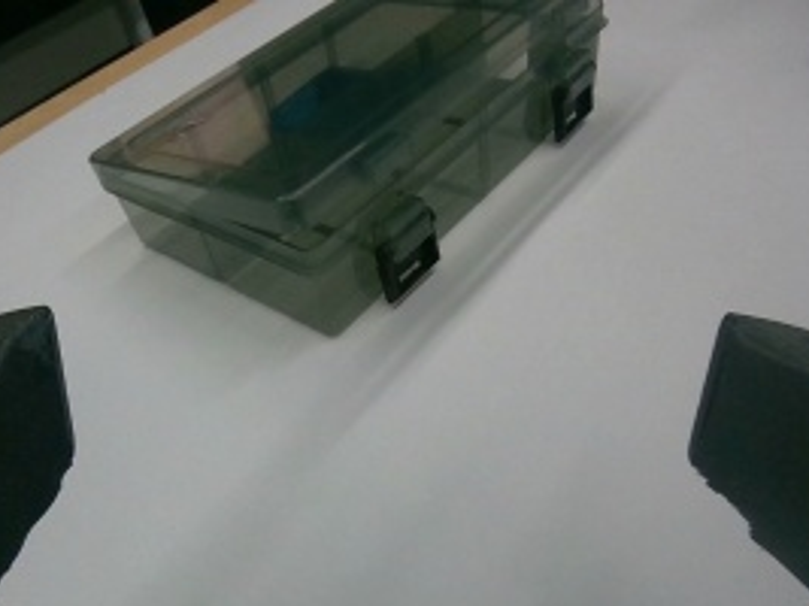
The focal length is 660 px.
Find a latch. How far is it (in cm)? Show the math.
Position in the image: (407, 259)
Edges: (407, 204), (407, 289)
Apparent size = 289 - 204 = 85 px
Real size: about 3.1 cm
Depth = focal length * real size / apparent size = 660 * 3.1 / 85 = 24.1 cm
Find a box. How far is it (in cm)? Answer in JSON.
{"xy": [359, 149], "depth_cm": 21.0}
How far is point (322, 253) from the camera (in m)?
0.211
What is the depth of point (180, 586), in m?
0.184
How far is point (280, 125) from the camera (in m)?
0.324
